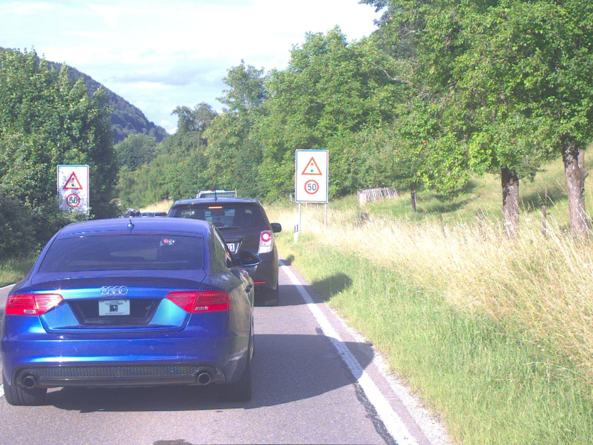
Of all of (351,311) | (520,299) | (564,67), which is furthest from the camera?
(564,67)

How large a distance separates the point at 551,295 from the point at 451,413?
15.3 ft

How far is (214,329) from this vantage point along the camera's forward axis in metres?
8.60

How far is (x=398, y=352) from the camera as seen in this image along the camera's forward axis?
41.2ft

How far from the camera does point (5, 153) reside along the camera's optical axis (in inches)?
1937

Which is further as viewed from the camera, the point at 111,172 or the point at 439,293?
the point at 111,172

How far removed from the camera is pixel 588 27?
20.9 metres

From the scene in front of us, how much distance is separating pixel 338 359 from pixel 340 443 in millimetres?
4332

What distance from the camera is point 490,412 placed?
345 inches

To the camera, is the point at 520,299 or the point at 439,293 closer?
the point at 520,299

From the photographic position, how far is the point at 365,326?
1537cm

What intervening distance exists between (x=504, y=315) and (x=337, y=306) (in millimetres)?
5824

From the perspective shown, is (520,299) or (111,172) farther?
(111,172)

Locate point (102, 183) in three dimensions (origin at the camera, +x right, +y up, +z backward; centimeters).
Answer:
(-780, 155, -5103)

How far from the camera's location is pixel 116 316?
8.53m

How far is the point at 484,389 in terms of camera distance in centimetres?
953

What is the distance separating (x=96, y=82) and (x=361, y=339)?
1770 inches

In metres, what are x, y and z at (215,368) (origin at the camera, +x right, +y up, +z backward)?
(-0.54, -0.97, -8.52)

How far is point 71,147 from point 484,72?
3616cm

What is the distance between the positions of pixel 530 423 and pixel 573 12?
14345mm

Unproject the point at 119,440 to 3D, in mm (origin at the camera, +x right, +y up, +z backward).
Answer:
(-1149, -1402, -8202)

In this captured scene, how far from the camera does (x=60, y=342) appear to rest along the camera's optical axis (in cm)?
856

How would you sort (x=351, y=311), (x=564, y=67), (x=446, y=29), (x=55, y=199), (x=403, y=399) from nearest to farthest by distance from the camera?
(x=403, y=399) < (x=351, y=311) < (x=564, y=67) < (x=446, y=29) < (x=55, y=199)
